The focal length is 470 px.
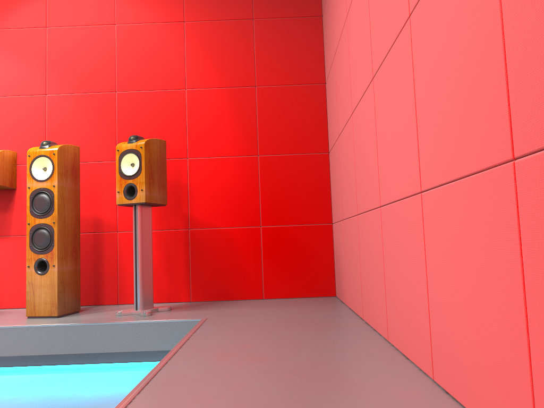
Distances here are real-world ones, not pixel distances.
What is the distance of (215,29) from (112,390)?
248cm

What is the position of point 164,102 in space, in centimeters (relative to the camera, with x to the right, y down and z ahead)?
(-77, -72, 336)

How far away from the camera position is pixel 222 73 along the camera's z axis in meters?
3.37

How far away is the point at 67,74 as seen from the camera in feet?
11.1

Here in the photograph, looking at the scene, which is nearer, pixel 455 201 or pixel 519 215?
pixel 519 215

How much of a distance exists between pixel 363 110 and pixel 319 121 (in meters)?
1.31

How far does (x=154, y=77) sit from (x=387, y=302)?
2432 millimetres

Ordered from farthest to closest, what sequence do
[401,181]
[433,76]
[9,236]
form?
[9,236] > [401,181] > [433,76]

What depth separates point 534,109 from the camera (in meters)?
0.72

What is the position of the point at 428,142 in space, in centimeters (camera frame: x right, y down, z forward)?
(40, -16, 120)

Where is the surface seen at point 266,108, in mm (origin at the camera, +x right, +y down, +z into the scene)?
(-36, -681, 3347)

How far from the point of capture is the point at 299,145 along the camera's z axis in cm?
332

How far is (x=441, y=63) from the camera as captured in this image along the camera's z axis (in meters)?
1.09

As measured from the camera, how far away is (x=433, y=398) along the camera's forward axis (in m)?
1.11

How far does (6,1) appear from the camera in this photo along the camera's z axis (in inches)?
135

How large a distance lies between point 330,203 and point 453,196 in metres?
2.23

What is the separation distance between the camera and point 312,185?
3.30m

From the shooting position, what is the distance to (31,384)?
2.26m

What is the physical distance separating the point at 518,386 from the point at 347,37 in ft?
6.37

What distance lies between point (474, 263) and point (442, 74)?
442mm

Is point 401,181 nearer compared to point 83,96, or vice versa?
point 401,181

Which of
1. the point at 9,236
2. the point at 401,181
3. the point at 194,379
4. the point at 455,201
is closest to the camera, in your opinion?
the point at 455,201

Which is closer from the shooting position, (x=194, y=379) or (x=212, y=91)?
(x=194, y=379)
